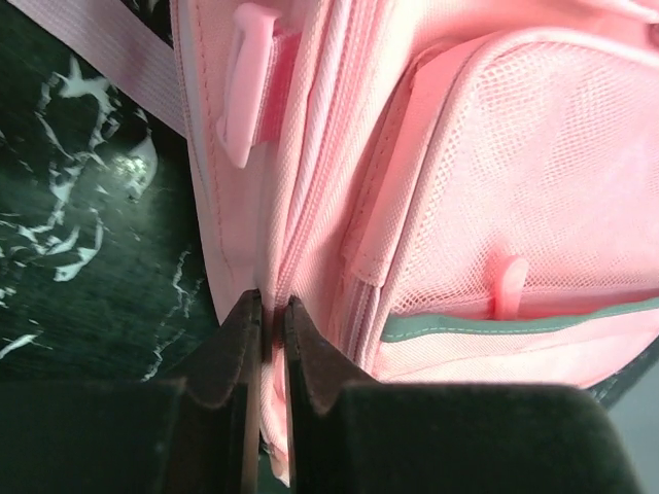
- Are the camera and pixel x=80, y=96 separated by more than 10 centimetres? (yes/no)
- yes
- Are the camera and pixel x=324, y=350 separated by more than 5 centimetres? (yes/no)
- yes
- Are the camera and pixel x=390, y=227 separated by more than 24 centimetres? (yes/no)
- no
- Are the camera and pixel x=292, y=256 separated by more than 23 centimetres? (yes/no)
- no
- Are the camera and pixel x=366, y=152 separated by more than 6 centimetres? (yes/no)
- yes
